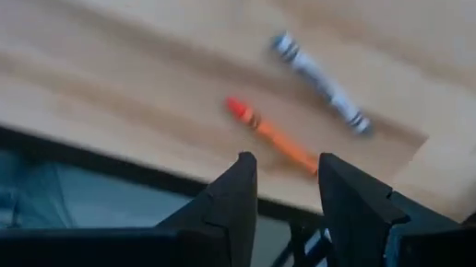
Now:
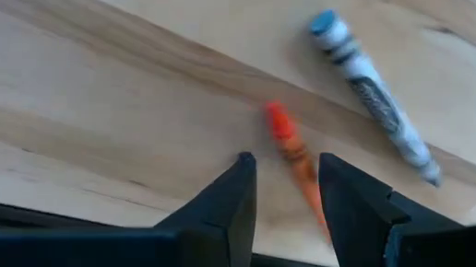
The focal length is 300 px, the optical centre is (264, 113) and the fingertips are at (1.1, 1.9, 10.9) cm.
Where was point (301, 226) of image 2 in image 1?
[279, 174]
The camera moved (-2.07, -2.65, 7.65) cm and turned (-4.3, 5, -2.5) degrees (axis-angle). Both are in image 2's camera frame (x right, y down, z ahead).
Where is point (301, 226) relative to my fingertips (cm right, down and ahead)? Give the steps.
Same point in image 1: (279, 174)
Lens distortion: small
Corrected for the turn = (279, 174) rotated by (4.3, -5, 2.5) degrees = (251, 151)
Disparity in y = 151 - 226 = -75 px
Pixels from centre = 151 - 113 = 38 px
Depth = (focal length * move down - pixels from centre * move ahead) / disparity = (300 * (-2.65) - 38 * 7.65) / (-75) = (-795 - 290.7) / (-75) = -1085.7 / (-75) = 14.5 cm
Right of the camera = (x - centre x) * depth / focal length = (301 - 264) * 14.5 / 300 = 1.8 cm
Down from the camera = (y - centre y) * depth / focal length = (226 - 113) * 14.5 / 300 = 5.5 cm
From the fingertips = (right, down, depth) - fingertips = (1.8, 5.5, 14.5) - (1.1, 1.9, 10.9) = (0.7, 3.6, 3.6) cm
Would closing now pinch that exact spot? no
